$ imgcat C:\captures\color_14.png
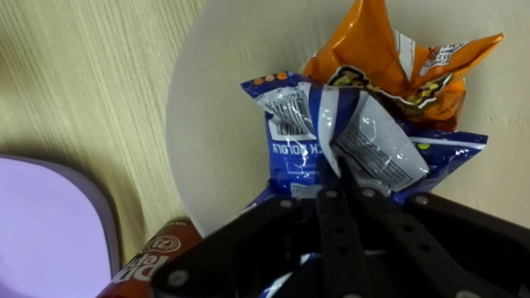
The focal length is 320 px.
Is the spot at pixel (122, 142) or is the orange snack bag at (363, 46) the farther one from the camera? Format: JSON {"estimate": "spot at pixel (122, 142)"}
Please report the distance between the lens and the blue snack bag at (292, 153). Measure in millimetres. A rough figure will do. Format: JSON {"estimate_mm": 155}
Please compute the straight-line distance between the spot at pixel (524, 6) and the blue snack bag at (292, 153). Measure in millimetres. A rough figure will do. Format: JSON {"estimate_mm": 175}
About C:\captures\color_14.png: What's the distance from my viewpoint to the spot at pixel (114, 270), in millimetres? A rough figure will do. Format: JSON {"estimate_mm": 291}
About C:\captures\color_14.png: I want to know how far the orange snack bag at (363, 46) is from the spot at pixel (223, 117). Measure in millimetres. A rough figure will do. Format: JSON {"estimate_mm": 90}
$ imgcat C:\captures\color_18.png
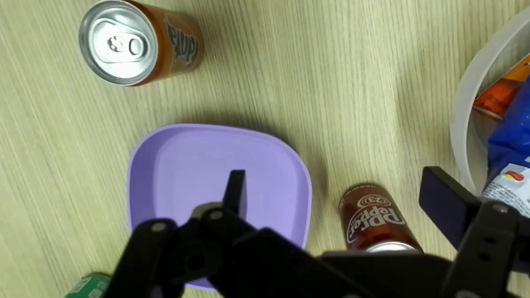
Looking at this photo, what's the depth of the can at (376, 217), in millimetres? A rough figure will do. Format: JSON {"estimate_mm": 264}
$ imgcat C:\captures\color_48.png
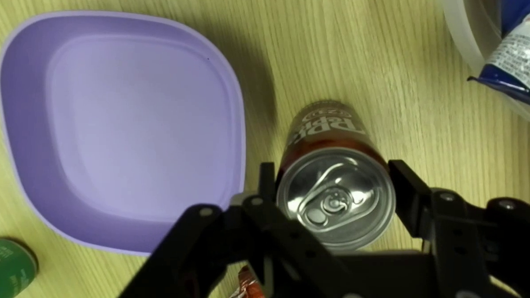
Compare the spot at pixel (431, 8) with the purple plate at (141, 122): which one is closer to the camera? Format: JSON {"estimate": "spot at pixel (431, 8)"}
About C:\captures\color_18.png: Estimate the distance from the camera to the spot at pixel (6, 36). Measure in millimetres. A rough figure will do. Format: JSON {"estimate_mm": 326}
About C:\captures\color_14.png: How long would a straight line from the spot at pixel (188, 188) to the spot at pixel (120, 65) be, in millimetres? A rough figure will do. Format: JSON {"estimate_mm": 137}
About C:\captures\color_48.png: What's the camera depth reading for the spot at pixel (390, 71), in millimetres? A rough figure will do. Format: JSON {"estimate_mm": 224}
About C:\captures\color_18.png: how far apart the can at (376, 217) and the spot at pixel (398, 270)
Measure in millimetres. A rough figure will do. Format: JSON {"estimate_mm": 188}
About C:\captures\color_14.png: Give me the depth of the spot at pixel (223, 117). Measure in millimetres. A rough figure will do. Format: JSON {"estimate_mm": 199}
